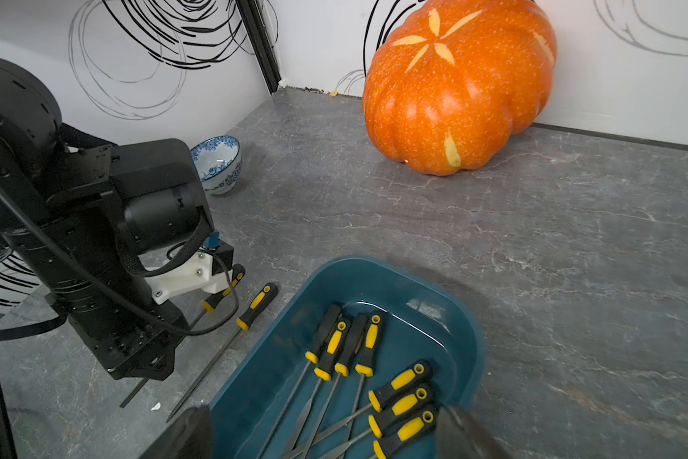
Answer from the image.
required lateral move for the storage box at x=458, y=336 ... right
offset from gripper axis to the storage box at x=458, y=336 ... right: 11.5cm, down: 10.2cm
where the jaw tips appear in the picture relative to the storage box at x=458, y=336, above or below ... below
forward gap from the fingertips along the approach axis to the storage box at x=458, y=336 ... 14.7cm
